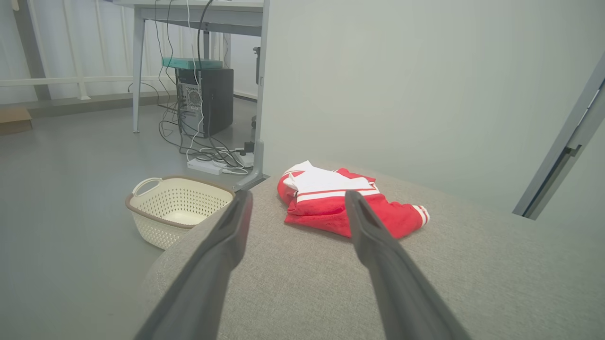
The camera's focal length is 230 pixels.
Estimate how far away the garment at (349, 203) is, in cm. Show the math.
Real size ≈ 22.9 cm
Endpoints: (277, 186), (427, 222)
Apparent size = sqrt((427 - 277)^2 + (222 - 186)^2) = 154 px
Distance from the camera = focal length * real size / apparent size = 230 * 22.9 / 154 = 34.2 cm
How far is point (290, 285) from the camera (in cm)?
24.5
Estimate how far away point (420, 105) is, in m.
0.712
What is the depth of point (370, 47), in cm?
72.0
